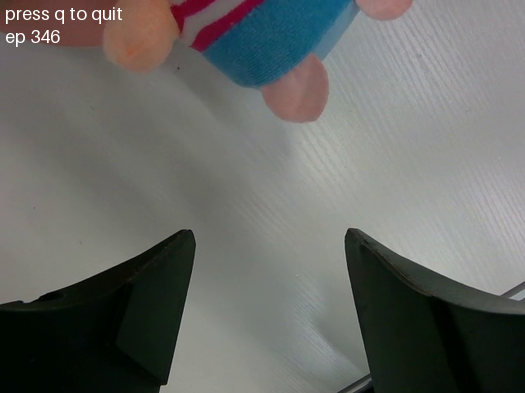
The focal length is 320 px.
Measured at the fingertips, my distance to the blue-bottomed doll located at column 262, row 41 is 0.083 m.
